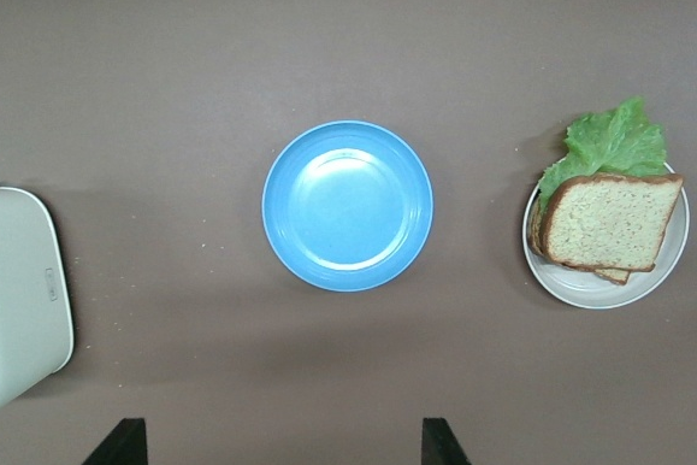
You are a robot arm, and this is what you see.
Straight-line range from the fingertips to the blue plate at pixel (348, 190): 0.416 meters.
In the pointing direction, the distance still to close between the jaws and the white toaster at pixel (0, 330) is 0.275 meters.
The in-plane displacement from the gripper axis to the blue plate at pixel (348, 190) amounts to 0.049 meters right and 0.098 meters up.
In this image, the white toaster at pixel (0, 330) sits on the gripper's left.
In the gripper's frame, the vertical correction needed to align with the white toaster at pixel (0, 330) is 0.039 meters down.
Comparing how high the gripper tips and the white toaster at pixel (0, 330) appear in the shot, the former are lower.
